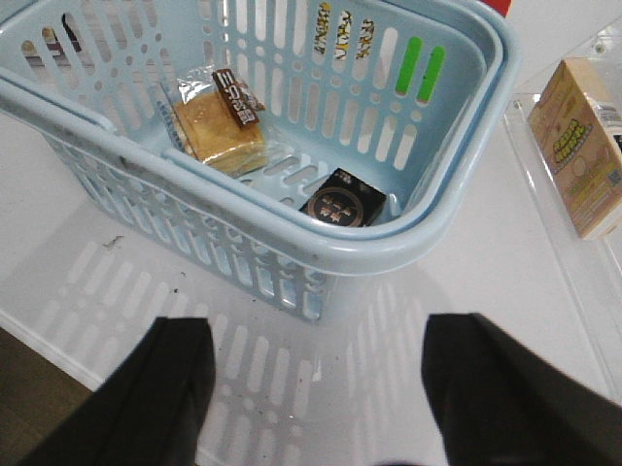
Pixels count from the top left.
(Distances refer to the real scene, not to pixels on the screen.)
range the point at (303, 410) to the point at (521, 248): 24.4 cm
Euclidean distance the point at (348, 376) to the point at (151, 351): 29.5 cm
farther of the point at (521, 248) and the point at (303, 410): the point at (521, 248)
the point at (113, 397) distance from lens: 8.2 cm
distance from camera to the point at (316, 234): 21.8 cm
